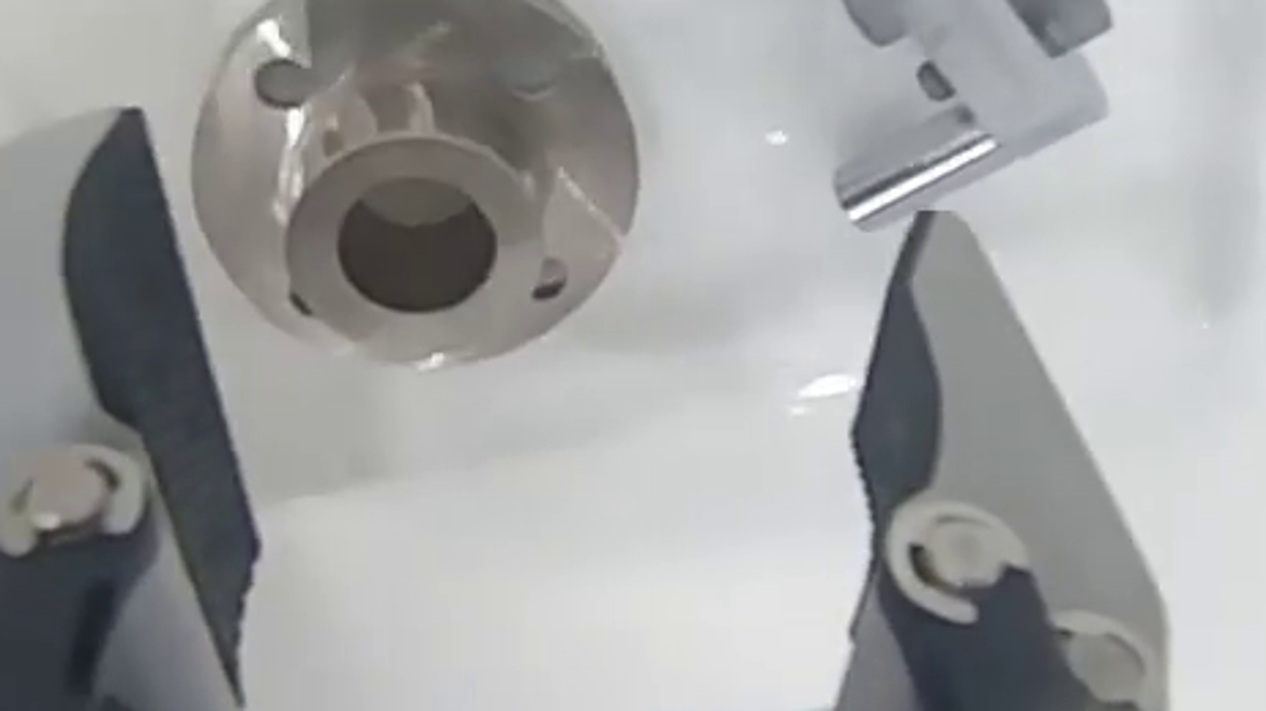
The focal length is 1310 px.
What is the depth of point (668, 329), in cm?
18.4
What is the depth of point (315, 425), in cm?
18.8
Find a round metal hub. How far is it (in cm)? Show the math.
Pixel: (408, 138)
Edges: (209, 94), (631, 219)
Size in the image = sqrt((631 - 209)^2 + (219 - 94)^2) = 440 px
Actual size ≈ 4.9 cm
Depth = focal length * actual size / size in the image = 1310 * 4.9 / 440 = 14.6 cm
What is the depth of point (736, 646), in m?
0.22
